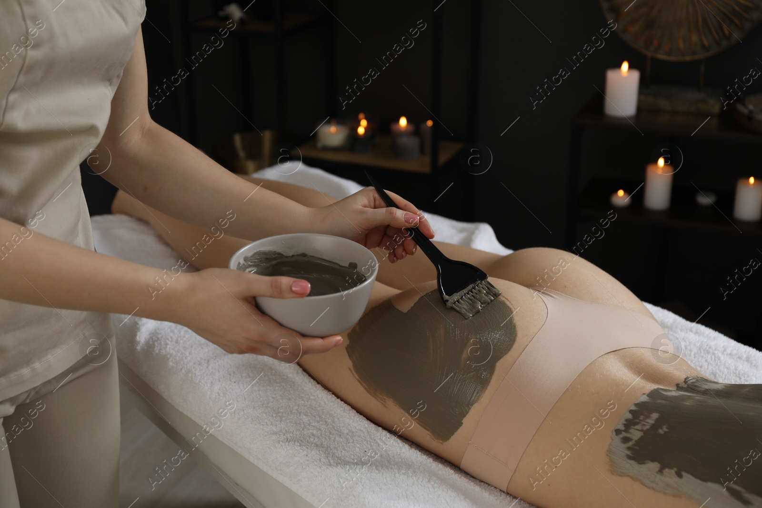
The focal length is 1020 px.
Q: distance camera the beige underwear
A: 3.6 feet
Q: depth from camera for pixel x=760, y=8
A: 6.3 feet
Q: How much more distant than the white ceramic bowl at x=323, y=304 is the lit candle at x=622, y=91?
A: 3.3 feet
Q: Which of the cosmetic brush and pixel x=145, y=433 is the camera farther from?
A: pixel x=145, y=433
